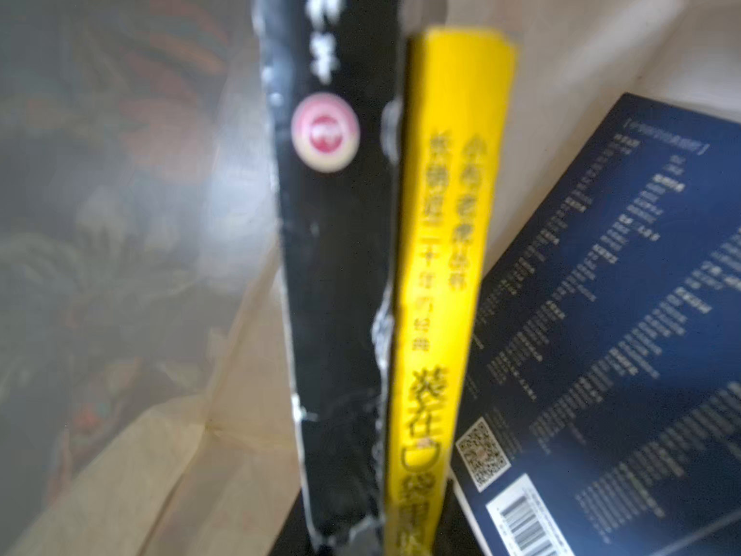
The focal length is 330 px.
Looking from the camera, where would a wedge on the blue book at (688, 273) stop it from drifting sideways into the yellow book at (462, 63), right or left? left
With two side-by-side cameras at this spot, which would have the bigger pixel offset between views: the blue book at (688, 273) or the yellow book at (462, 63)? the yellow book
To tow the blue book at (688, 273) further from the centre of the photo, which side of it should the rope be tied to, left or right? right
